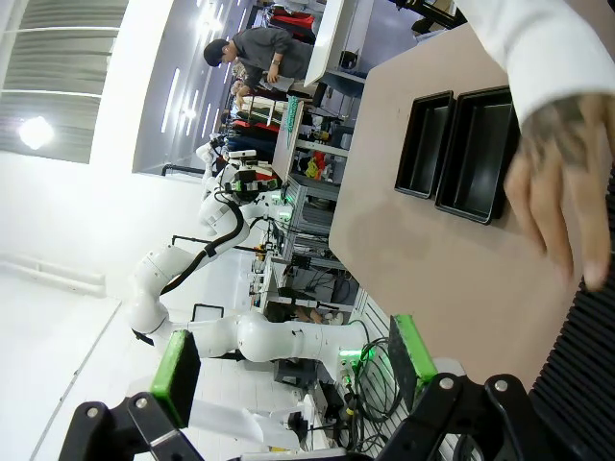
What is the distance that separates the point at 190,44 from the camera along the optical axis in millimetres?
4404

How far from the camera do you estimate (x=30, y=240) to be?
356.3cm

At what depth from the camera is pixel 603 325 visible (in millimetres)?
224

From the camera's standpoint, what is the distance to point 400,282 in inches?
25.67

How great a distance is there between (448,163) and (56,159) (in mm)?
4449

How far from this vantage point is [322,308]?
313.4 centimetres

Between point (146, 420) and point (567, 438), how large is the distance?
341mm

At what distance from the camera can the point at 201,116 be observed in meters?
6.188

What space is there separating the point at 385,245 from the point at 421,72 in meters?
0.392

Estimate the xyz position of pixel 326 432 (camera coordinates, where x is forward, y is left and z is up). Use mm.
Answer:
(1091, -64, -682)

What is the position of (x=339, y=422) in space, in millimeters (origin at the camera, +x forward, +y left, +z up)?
(1040, -104, -608)

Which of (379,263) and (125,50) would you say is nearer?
(379,263)

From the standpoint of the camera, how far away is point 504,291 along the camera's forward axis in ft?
1.268

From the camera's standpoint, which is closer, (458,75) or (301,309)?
(458,75)

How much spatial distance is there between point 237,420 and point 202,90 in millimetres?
5959

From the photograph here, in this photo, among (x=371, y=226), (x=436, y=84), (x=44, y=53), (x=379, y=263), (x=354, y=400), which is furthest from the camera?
(x=44, y=53)

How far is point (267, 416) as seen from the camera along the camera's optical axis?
121.4cm

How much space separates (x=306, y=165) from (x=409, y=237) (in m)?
3.989

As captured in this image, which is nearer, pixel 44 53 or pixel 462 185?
pixel 462 185

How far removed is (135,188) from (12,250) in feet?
6.920

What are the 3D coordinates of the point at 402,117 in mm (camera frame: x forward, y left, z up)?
(752, -217, 278)

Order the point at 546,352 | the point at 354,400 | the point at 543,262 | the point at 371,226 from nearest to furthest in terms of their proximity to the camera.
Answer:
the point at 546,352 < the point at 543,262 < the point at 371,226 < the point at 354,400

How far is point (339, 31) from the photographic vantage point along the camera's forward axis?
175.6cm
